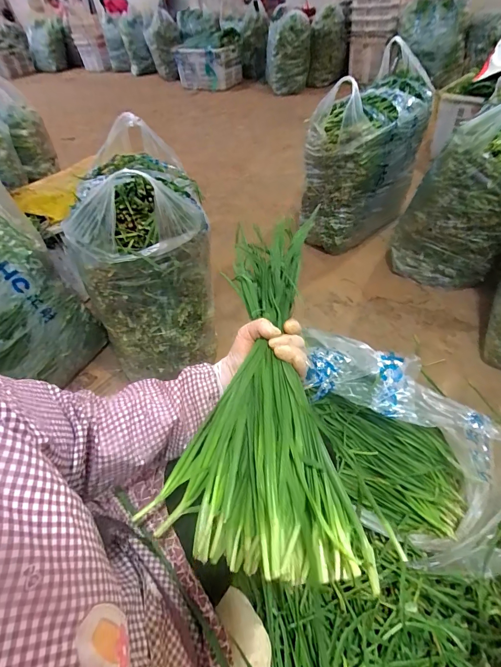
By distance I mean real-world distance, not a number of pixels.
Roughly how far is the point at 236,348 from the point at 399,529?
0.524 metres

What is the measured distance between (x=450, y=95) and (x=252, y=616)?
252.4 centimetres

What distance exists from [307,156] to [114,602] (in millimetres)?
1468

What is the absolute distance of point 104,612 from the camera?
22.4cm

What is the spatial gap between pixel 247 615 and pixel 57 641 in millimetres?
396

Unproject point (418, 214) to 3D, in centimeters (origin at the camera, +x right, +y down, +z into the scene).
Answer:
(61.7, -43.6, 127.8)

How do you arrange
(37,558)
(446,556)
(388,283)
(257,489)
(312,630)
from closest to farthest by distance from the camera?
(37,558) < (257,489) < (312,630) < (446,556) < (388,283)

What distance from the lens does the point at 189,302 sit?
101.4cm

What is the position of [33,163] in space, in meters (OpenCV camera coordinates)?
(-1.378, -1.085, 2.211)

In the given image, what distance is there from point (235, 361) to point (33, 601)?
30.4 centimetres

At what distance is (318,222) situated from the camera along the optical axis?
1490 millimetres

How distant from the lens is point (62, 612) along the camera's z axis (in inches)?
7.90

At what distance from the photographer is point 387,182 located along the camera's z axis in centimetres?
145.4

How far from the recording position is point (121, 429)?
390mm

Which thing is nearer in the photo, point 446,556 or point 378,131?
point 446,556

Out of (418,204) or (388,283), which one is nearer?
(418,204)

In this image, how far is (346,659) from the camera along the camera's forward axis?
53.7 cm

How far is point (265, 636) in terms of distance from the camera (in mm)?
497

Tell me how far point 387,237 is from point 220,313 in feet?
3.451

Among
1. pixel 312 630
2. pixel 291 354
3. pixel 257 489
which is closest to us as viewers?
pixel 257 489

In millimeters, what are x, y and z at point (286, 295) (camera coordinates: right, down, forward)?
(48, -50, 458)

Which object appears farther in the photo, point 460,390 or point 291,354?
point 460,390

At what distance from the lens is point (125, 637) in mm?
237
